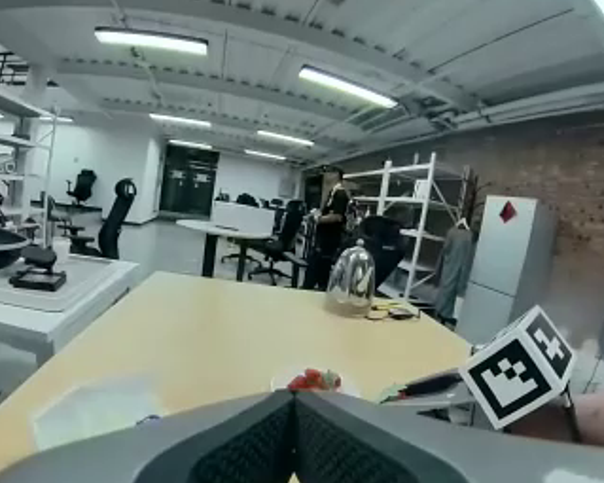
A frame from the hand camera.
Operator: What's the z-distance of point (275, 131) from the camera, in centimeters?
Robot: approx. 504.1 cm
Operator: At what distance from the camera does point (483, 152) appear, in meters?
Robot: approx. 3.177 m
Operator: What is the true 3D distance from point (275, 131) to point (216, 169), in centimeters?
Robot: approx. 130.7 cm
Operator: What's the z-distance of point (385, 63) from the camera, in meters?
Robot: approx. 2.720 m
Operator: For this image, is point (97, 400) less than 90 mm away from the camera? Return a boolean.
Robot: false
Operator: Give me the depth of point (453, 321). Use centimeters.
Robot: approx. 281.3 cm
